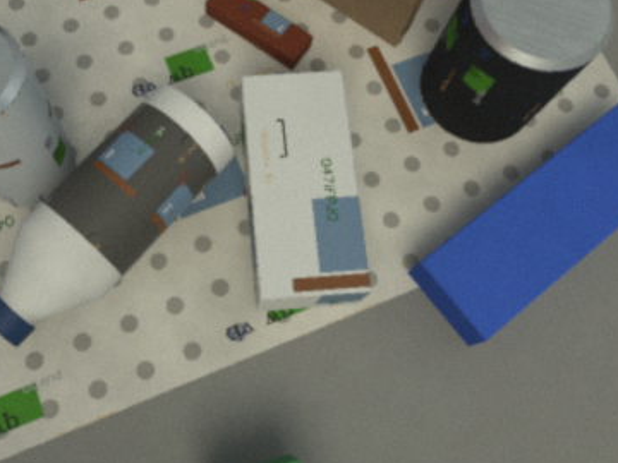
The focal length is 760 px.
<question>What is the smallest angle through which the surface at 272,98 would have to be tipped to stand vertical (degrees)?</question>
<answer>90</answer>
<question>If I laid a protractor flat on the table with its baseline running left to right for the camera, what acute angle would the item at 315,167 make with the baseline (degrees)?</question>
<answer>84</answer>
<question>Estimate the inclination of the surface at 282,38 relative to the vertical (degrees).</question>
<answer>89</answer>
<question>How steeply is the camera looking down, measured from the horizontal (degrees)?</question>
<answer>74</answer>
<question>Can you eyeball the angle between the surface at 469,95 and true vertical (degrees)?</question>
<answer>0</answer>
